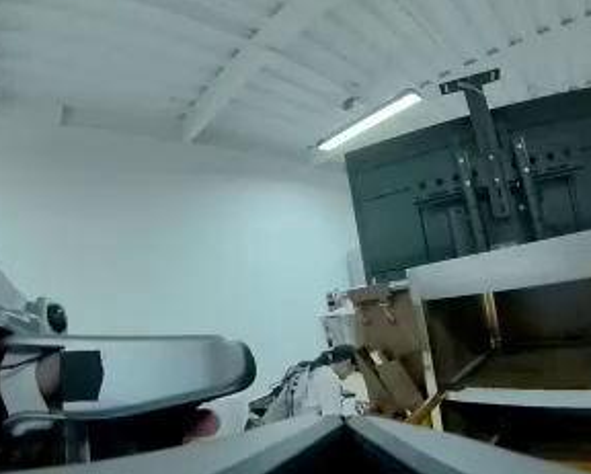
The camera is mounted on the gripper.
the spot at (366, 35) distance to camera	2.19 metres
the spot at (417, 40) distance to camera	2.24 metres
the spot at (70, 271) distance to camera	2.14 metres
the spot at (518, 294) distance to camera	0.82 metres
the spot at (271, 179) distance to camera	3.50 metres
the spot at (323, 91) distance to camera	2.84 metres
